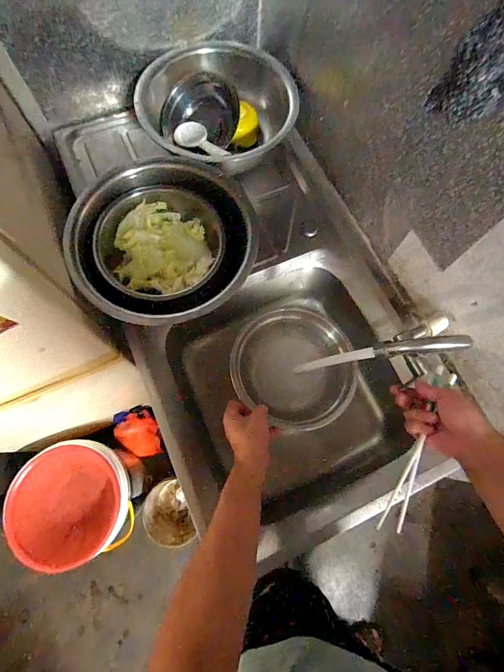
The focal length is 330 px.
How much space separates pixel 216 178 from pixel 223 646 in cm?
69.2

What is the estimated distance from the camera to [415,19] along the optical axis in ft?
1.46

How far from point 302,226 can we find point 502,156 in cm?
39.0

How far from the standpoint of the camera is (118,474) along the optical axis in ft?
3.16

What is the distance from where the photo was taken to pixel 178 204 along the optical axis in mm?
685

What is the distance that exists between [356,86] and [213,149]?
304 mm

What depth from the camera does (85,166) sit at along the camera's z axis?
0.77m

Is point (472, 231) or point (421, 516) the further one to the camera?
point (421, 516)

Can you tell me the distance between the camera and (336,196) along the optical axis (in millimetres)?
766

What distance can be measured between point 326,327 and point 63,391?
909 mm

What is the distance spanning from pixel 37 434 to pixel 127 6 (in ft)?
3.79

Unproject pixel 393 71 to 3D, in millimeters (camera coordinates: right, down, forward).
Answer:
(216, -404, 509)

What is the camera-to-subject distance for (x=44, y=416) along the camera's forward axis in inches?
42.44

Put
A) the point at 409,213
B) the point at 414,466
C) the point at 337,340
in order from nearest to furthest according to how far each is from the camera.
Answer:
the point at 414,466, the point at 409,213, the point at 337,340

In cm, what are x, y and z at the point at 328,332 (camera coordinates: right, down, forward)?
(15.1, -0.7, 65.5)

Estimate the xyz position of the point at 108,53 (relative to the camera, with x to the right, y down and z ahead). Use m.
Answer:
(-0.307, -0.602, 0.712)

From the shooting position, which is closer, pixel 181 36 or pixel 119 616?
pixel 181 36

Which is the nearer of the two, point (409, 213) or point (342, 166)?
point (409, 213)

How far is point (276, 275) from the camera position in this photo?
2.381 ft

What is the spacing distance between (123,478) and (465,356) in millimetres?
925

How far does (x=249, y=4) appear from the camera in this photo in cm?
74.6

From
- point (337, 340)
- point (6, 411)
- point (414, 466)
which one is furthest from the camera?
point (6, 411)

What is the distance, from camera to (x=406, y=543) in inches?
49.47
